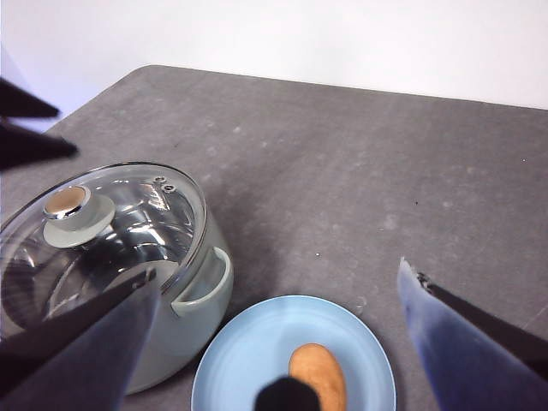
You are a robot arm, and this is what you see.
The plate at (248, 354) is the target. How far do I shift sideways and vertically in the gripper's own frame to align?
left by 1.4 inches, then down by 9.4 inches

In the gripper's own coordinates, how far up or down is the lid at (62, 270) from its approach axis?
down by 6.5 inches

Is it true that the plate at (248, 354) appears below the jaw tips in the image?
yes

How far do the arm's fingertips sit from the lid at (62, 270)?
16.4 inches

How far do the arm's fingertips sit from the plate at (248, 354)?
13.0 inches

